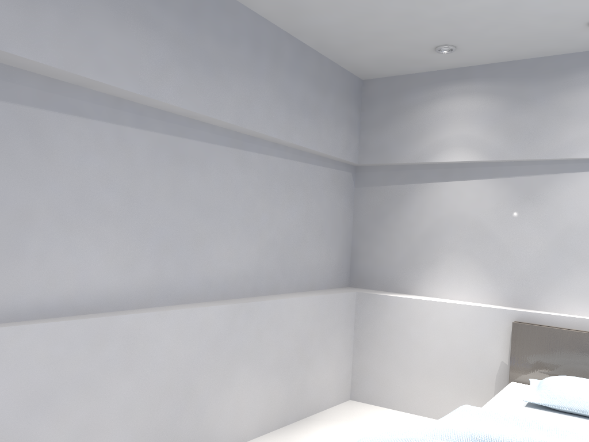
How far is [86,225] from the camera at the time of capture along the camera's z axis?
8.17 feet

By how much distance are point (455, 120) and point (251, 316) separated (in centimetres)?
224

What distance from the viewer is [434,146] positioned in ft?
13.6

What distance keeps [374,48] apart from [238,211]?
158cm

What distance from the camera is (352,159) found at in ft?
14.5

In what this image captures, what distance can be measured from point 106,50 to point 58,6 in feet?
0.87

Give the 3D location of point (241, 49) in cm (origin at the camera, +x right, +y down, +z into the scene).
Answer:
(-33, -106, 316)

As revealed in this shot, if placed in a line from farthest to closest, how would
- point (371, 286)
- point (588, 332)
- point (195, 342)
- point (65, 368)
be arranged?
point (371, 286)
point (588, 332)
point (195, 342)
point (65, 368)

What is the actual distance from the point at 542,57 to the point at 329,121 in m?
1.62

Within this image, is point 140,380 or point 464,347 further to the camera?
point 464,347

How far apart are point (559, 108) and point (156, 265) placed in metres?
2.98

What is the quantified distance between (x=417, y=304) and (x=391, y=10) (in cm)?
218

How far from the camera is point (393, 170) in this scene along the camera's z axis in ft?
14.6

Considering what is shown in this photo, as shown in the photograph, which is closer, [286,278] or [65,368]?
[65,368]

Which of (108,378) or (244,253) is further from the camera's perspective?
(244,253)

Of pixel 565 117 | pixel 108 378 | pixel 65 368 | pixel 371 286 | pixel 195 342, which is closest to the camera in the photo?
pixel 65 368

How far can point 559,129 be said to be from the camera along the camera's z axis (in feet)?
11.9

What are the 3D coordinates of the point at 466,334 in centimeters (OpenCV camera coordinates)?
(129, 85, 383)

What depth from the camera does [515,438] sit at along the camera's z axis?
212 centimetres

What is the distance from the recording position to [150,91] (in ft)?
8.49

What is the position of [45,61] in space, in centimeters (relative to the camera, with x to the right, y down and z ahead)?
(-104, -67, 213)

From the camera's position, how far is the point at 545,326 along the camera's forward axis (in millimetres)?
3533

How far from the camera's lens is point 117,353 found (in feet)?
8.31
